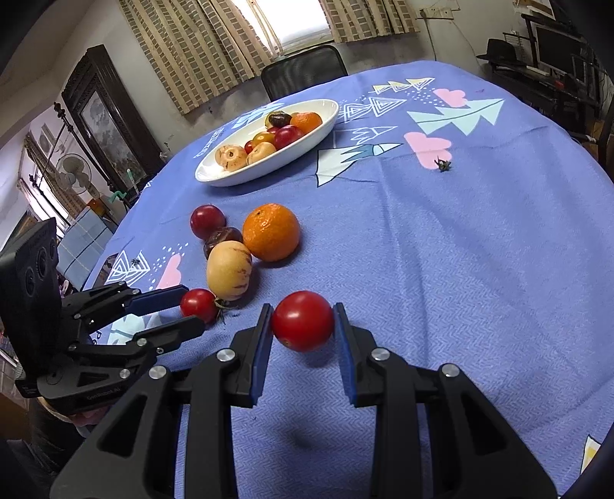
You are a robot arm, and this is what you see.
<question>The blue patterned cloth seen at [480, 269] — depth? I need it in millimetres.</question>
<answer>117mm.</answer>
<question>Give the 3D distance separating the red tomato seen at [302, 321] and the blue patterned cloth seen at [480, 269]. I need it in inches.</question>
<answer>4.5in.</answer>
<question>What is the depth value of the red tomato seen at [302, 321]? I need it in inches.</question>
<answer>4.1in.</answer>
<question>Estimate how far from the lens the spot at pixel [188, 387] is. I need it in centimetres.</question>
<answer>6.4cm.</answer>
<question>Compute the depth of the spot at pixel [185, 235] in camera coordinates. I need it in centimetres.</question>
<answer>29.4cm.</answer>
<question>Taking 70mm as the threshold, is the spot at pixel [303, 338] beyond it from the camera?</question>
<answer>Yes.</answer>
